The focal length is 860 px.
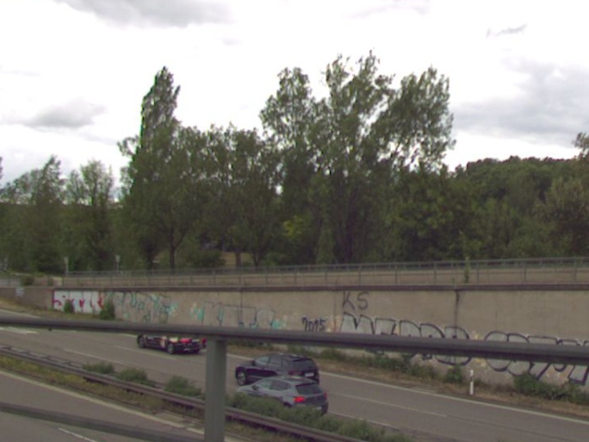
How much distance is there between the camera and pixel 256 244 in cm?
7713

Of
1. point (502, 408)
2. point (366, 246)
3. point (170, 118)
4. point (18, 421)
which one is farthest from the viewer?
point (170, 118)

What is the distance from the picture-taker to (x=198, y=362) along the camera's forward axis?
46.4m

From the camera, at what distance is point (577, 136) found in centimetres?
4715

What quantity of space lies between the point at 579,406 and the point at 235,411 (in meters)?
15.1

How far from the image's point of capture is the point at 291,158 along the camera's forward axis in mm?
63137

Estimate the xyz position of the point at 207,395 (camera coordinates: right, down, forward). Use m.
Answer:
(-3.67, 7.20, 36.63)

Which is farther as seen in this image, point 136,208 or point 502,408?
point 136,208

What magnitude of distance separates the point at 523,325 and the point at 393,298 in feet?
25.2

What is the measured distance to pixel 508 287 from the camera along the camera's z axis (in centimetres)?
3820

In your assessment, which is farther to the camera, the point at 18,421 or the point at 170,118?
the point at 170,118

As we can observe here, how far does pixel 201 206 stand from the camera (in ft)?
213

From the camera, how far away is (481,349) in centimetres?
3921

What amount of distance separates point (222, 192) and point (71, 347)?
16931 millimetres

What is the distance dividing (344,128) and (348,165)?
3.16 m

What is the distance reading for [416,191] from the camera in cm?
5468

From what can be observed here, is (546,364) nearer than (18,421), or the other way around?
(18,421)

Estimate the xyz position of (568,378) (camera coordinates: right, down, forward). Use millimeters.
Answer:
(11818, 6572, 35997)

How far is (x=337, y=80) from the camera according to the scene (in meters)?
67.1

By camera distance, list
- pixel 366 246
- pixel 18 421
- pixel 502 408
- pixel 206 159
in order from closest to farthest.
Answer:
1. pixel 18 421
2. pixel 502 408
3. pixel 206 159
4. pixel 366 246

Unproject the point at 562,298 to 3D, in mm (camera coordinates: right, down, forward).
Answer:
(11626, 3235, 36366)

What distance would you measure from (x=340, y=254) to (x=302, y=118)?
1125cm

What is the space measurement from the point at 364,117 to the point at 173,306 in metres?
19.1
